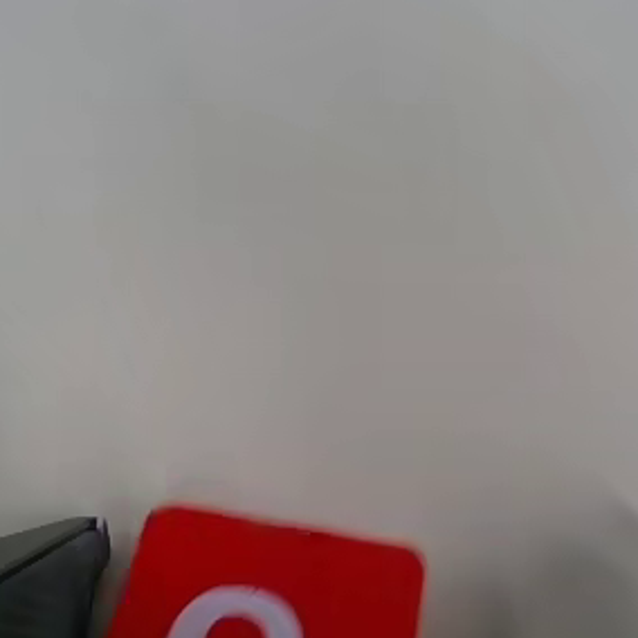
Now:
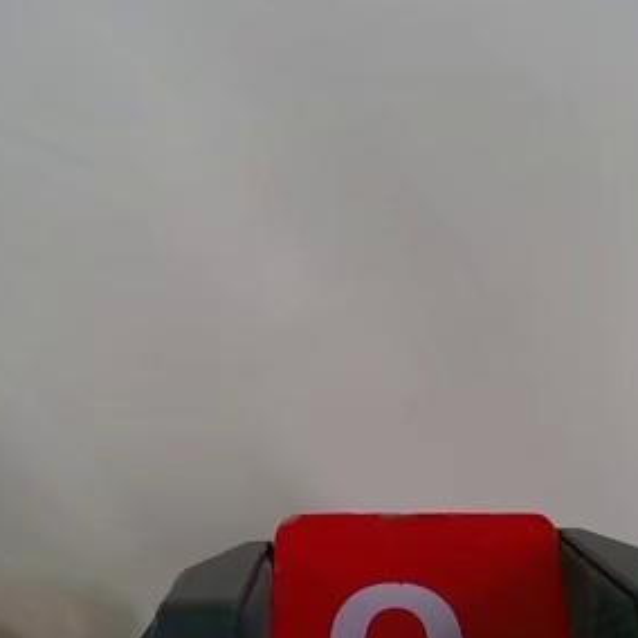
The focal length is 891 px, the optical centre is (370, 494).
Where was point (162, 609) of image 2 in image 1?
on the gripper
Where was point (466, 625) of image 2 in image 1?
moved
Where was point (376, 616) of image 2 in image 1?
moved
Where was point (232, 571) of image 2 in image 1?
on the gripper
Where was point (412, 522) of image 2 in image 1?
moved
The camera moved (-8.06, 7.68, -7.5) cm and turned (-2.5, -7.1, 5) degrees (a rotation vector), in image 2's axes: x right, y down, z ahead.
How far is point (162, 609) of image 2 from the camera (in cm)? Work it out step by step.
In image 1: it moves with the camera, so can't triangulate
Depth ≈ 7.8 cm
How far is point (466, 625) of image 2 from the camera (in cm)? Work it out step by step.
In image 1: it moved, so can't triangulate
Depth ≈ 9.4 cm
